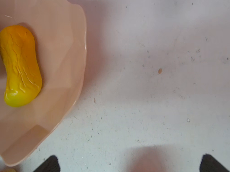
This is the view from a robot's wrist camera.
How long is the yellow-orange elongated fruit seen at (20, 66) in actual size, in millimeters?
about 115 millimeters
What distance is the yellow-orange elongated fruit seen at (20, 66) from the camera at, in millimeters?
about 217 millimeters
